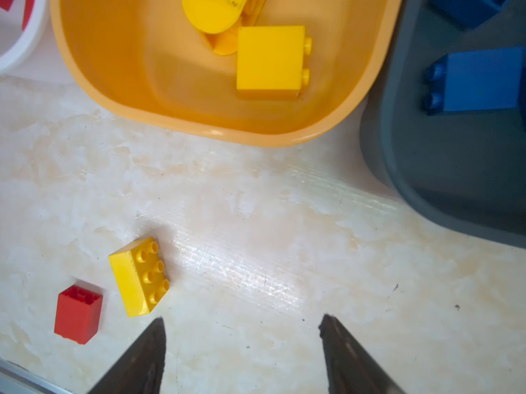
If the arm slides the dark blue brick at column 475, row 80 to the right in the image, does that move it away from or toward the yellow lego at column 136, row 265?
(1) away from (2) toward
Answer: 1
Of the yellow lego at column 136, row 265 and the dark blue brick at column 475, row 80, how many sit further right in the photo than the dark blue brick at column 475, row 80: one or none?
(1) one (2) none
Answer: 2
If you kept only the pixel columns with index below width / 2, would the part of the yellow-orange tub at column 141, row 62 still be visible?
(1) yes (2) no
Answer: 1
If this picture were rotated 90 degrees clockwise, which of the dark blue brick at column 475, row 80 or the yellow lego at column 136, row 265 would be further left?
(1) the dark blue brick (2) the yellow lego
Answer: 2
